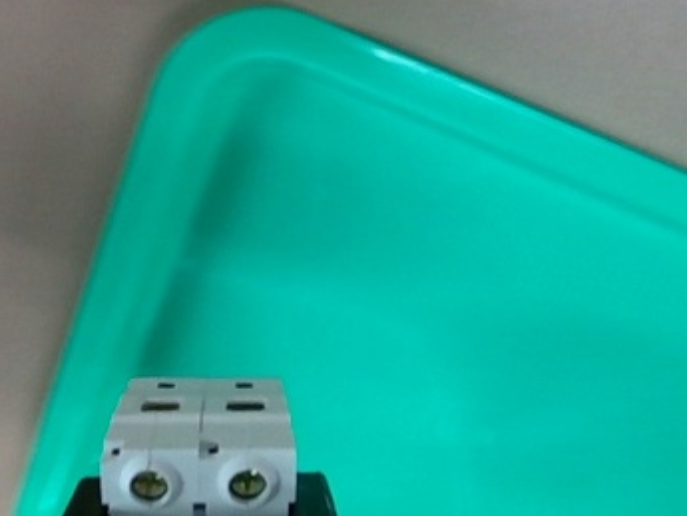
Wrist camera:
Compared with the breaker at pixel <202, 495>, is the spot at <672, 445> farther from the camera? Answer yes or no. yes
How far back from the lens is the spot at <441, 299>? 28.8 cm, roughly.
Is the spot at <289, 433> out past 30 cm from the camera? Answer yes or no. no
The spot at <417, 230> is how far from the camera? It's roughly 27.5 cm from the lens.
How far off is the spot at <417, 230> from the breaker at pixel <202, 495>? Estimated: 15.5 cm.
